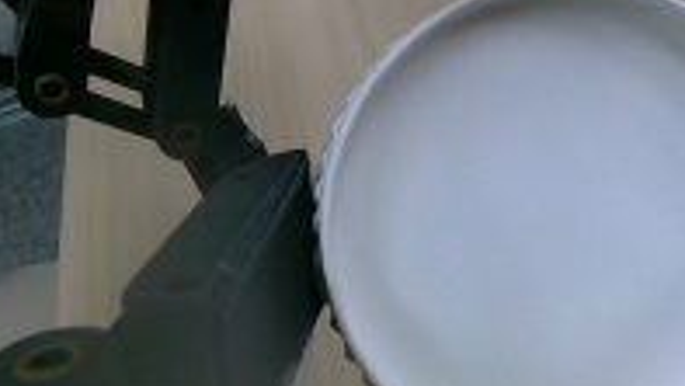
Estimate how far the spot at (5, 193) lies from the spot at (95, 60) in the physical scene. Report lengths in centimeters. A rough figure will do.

Best guess: 135 cm.

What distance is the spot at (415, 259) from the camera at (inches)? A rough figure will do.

3 in, roughly.

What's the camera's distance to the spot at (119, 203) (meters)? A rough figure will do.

It's 0.33 m away.

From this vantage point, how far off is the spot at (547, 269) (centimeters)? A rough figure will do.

8 cm from the camera.

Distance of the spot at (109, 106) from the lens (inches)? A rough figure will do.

5 in.

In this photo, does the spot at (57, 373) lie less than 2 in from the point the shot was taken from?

No

